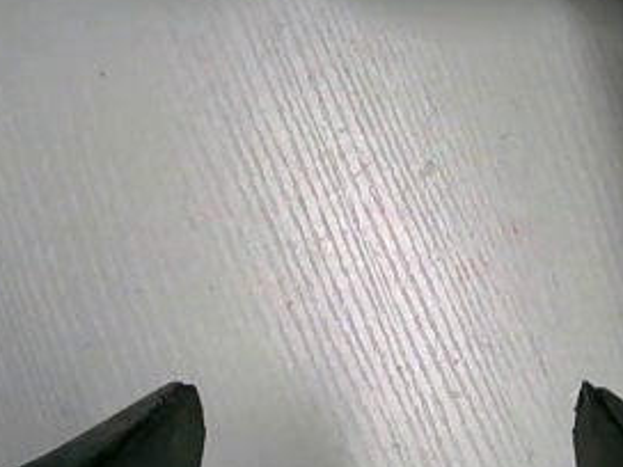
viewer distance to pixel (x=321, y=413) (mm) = 264
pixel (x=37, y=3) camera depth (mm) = 278
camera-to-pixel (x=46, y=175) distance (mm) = 270
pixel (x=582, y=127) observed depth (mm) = 286
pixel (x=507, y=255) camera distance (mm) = 277
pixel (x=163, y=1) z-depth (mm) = 281
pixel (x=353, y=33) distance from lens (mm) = 285
